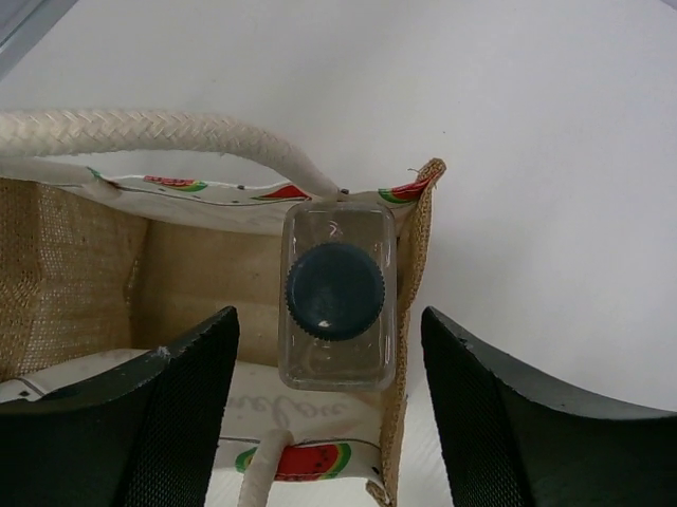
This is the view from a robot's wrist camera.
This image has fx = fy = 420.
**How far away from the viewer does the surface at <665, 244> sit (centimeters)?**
Approximately 31.2 cm

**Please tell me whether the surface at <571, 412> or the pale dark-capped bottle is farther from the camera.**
The pale dark-capped bottle

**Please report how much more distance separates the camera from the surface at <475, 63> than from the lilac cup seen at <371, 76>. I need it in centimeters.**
There isn't a lilac cup in this view.

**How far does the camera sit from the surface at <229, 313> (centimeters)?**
Approximately 13.4 cm

